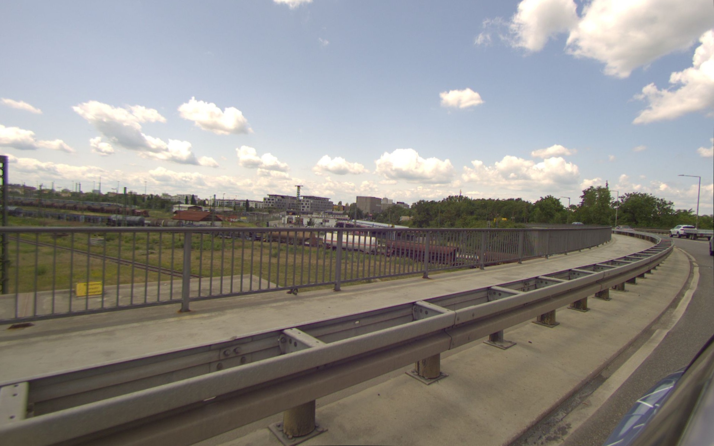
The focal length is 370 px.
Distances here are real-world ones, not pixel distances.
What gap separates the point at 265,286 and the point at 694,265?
39.1m

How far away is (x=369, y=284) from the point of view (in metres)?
47.9

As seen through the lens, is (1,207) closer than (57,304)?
Yes

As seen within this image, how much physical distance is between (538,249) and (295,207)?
70482mm

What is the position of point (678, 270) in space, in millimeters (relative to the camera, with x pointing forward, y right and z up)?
(11331, 10011, -1514)

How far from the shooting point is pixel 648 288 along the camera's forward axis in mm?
7855

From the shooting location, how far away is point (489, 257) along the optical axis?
929 cm

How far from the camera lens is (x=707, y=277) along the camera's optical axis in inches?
418

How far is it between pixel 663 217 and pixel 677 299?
312 ft

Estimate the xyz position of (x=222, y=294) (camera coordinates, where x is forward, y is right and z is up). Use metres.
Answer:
(38.91, -13.64, -7.64)

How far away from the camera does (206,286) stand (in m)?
42.3

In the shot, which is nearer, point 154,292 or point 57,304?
point 57,304

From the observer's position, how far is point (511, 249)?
33.5 feet

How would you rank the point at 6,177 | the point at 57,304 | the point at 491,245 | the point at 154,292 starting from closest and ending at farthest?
the point at 491,245 → the point at 6,177 → the point at 57,304 → the point at 154,292

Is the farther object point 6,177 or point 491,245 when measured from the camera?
point 6,177

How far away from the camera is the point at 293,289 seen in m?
43.4

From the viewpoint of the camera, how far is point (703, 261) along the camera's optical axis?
1519cm

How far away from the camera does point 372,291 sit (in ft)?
143

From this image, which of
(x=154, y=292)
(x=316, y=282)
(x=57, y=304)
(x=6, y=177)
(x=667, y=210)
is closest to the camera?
(x=6, y=177)

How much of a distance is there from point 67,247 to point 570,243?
281 ft

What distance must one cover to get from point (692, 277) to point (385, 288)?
36.9 meters

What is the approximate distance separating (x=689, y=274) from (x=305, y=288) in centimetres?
3681

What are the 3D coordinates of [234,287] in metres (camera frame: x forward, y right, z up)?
(43.55, -13.93, -7.86)
